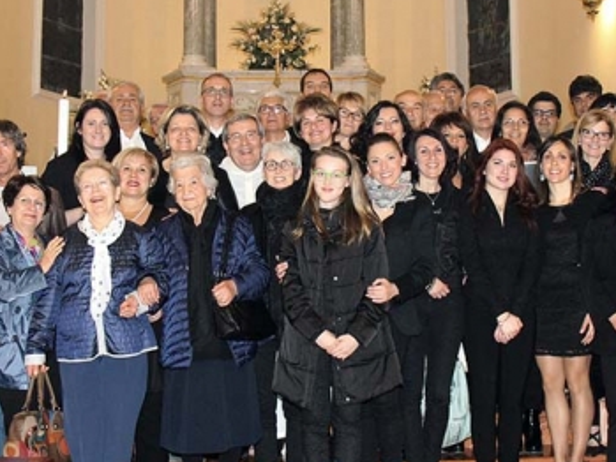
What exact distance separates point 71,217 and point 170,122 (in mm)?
862

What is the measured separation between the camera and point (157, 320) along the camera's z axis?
13.4ft

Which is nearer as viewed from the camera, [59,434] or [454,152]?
[59,434]

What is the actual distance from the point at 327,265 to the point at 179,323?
62 centimetres

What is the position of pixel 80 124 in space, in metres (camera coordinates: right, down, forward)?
(-1.07, -0.50, 4.85)

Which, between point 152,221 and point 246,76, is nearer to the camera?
point 152,221

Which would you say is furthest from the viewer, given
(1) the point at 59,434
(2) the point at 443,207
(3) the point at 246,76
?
(3) the point at 246,76

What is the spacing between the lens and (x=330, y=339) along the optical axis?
3837 mm

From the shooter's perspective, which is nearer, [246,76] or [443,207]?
[443,207]

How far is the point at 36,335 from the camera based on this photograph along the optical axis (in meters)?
3.94

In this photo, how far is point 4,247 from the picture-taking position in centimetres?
415

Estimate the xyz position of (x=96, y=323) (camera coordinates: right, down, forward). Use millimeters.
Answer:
(-805, 352, 3950)

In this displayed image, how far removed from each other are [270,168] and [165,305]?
2.47ft

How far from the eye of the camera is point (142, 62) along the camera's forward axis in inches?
465

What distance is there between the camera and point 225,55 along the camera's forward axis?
1226 cm

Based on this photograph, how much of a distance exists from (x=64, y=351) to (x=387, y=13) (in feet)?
28.9

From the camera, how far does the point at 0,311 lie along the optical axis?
4115mm

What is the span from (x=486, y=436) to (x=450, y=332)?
464 millimetres

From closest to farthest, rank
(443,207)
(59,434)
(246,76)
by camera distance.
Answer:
(59,434) → (443,207) → (246,76)

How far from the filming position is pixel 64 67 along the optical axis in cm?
1119

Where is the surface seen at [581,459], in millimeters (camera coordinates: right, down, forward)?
(1175, 981, 4452)

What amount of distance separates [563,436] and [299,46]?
24.2 feet

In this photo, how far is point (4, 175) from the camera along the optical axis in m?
4.83
